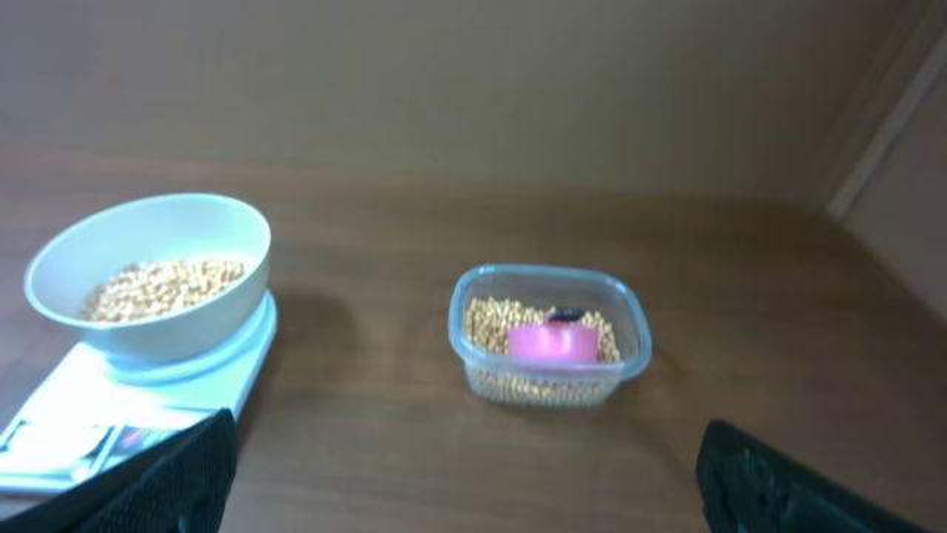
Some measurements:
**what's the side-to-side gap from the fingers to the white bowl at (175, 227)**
left 271 mm

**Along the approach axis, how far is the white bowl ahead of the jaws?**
337 mm

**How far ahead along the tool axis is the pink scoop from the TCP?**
232 mm

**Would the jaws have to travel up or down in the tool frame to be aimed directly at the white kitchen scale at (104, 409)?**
down

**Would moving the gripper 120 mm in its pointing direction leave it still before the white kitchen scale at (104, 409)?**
yes

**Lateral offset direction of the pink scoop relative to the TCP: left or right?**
right

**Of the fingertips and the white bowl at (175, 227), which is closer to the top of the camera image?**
the white bowl at (175, 227)

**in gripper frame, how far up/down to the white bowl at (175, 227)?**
down 78 mm

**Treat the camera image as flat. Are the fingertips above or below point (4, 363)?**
below

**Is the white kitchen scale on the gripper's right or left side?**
left

